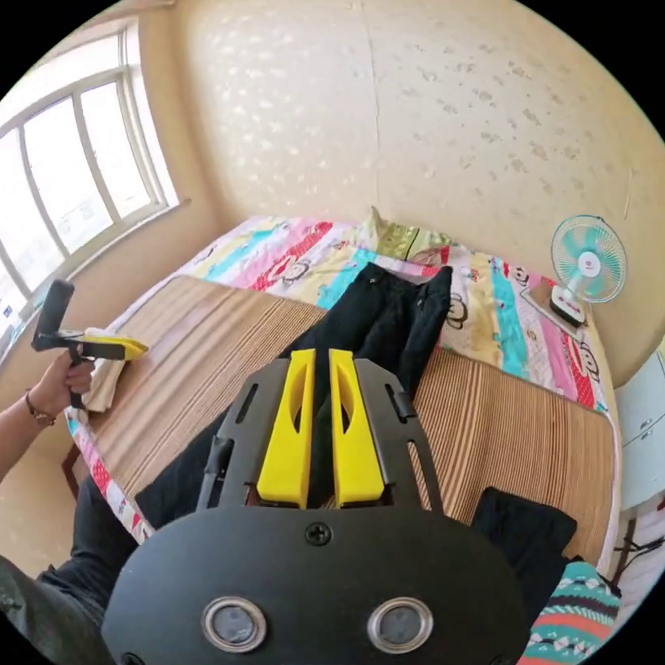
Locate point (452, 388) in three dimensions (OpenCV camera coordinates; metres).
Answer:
(0.343, 0.149, 0.589)

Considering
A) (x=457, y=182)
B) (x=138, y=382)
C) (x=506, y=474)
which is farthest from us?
(x=457, y=182)

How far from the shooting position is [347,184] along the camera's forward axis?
3.944 ft

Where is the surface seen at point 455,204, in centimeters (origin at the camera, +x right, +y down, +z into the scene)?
(64.1, -67.9, 102.0)

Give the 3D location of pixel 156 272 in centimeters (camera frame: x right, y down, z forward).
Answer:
(-133.5, -50.2, 142.2)

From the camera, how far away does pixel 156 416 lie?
1.794ft

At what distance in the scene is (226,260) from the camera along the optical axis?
117.2 cm

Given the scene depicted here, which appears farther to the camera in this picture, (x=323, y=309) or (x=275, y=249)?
(x=275, y=249)

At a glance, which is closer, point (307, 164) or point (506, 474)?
point (506, 474)

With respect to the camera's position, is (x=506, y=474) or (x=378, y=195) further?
(x=378, y=195)

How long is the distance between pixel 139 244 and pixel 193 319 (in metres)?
1.101

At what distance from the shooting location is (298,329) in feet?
2.510

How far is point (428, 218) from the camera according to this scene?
1142 millimetres

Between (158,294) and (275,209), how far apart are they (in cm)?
99.8

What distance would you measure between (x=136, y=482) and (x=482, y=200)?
5.851 feet

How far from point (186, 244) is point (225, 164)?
70.9 cm

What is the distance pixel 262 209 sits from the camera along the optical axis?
1.565 meters

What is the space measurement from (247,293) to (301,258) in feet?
1.097

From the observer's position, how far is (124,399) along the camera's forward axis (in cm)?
58.5

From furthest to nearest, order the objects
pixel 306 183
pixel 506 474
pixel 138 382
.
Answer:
pixel 306 183, pixel 138 382, pixel 506 474

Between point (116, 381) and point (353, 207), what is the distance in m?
1.483

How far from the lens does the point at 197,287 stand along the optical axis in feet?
3.329

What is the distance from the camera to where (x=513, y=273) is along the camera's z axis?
3.201 ft
